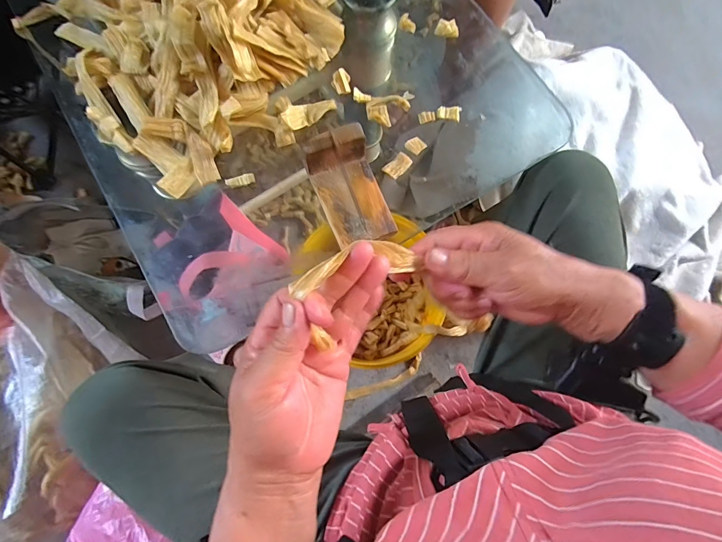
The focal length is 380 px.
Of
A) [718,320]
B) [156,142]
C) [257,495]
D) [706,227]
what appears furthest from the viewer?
[706,227]

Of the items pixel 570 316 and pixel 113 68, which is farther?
pixel 113 68

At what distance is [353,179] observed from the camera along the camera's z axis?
390 mm

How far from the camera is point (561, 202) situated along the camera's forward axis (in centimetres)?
39.9

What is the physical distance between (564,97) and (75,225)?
940 mm

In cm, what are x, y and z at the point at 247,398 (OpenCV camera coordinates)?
(-6.2, 6.9, 20.5)

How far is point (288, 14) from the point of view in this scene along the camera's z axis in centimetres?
44.4

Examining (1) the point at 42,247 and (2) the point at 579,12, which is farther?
(2) the point at 579,12

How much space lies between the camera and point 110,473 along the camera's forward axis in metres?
0.341

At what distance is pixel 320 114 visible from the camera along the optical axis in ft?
1.379

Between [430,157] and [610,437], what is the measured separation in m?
0.707

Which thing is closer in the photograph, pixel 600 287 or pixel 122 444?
pixel 600 287

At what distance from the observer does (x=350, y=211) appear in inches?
15.09

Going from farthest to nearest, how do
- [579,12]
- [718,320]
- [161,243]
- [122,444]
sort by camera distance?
[579,12]
[161,243]
[122,444]
[718,320]

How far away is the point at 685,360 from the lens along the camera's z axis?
0.258m

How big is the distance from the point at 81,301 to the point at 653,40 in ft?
4.829

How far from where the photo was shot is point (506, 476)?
0.775 ft

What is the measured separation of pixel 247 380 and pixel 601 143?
0.790 meters

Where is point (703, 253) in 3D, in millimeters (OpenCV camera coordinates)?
(656, -34, 723)

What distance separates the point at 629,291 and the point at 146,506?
43.5cm

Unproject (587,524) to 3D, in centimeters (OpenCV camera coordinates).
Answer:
(11.4, 12.7, 18.9)

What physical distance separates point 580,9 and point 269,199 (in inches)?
38.31

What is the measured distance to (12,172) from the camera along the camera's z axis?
87.7cm
